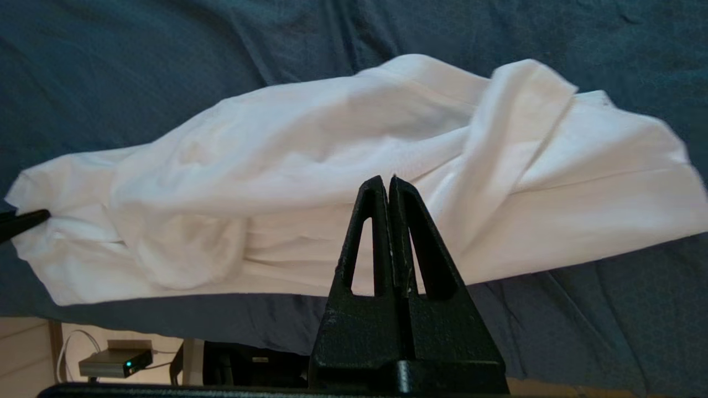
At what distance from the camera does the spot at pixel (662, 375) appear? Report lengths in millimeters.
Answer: 261 mm.
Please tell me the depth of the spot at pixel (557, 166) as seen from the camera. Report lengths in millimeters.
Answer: 214 mm.
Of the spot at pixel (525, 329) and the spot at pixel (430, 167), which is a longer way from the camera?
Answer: The spot at pixel (525, 329).
